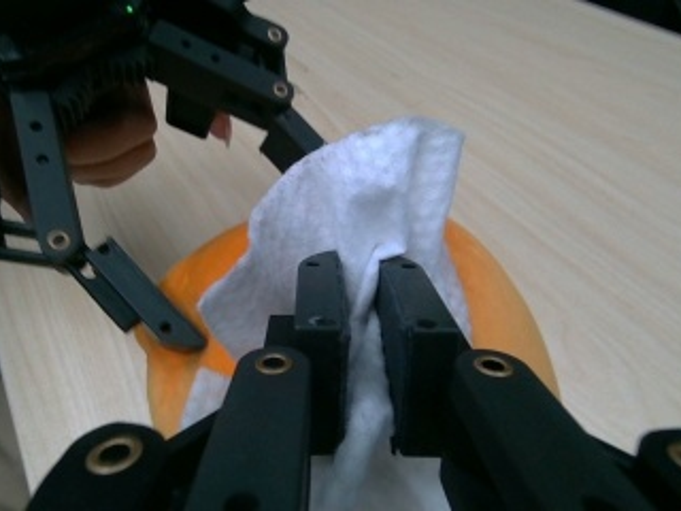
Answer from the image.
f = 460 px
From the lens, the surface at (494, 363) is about 7 cm away.
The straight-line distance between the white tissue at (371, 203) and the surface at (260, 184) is 22 cm.
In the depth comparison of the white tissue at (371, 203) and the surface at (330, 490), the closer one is the surface at (330, 490).
